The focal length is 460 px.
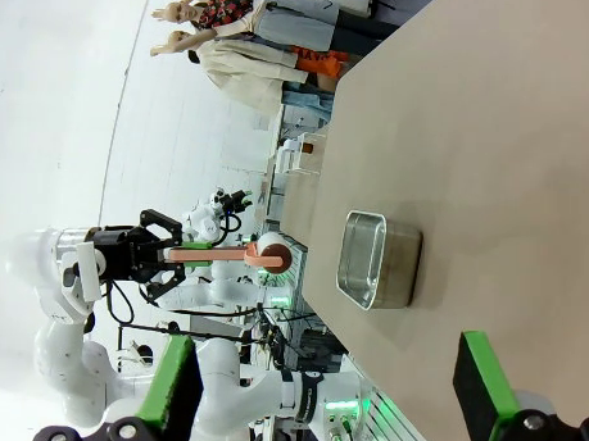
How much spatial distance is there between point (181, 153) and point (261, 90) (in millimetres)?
1461

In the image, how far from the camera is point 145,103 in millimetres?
4251

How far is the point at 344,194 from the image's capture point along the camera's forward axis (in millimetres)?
977

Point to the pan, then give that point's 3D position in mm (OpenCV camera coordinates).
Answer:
[381,260], at (105, 49, 553)

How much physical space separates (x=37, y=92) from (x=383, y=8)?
3.352m

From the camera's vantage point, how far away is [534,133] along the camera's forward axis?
38.1 cm

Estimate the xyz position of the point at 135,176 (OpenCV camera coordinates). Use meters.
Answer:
(-1.524, -0.420, 4.268)

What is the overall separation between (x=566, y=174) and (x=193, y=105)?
4.312m

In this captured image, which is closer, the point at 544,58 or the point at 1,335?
the point at 544,58

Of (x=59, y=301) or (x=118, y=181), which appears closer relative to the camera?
(x=59, y=301)

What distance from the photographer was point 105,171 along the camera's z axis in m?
4.204

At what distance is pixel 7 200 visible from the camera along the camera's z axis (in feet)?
13.144

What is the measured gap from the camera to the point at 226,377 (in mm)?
993

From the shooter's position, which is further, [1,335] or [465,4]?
[1,335]

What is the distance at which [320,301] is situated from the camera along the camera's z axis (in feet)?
3.414

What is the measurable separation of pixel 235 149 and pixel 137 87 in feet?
3.762

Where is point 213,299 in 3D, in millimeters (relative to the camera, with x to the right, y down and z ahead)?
(-393, 378, 2205)

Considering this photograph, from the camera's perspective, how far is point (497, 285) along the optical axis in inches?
15.93

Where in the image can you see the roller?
(264, 253)

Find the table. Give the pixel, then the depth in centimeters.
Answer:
(540,98), 37.4 centimeters
